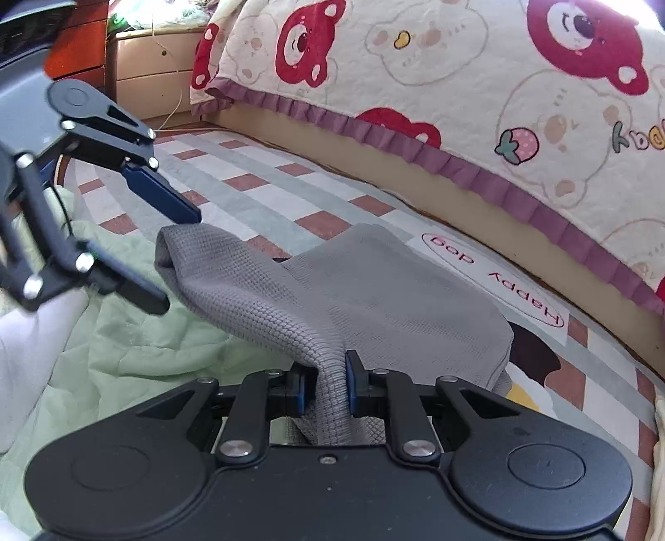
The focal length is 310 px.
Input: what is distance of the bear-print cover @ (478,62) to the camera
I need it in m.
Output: 0.368
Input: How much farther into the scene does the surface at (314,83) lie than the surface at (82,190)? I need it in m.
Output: 0.117
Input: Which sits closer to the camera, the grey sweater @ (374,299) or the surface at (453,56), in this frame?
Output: grey sweater @ (374,299)
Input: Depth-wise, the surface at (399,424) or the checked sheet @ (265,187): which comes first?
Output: surface at (399,424)
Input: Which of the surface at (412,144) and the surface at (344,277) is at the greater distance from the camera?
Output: surface at (412,144)
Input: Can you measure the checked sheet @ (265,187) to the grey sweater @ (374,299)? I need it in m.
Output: 0.335
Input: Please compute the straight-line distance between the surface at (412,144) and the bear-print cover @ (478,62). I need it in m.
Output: 0.209
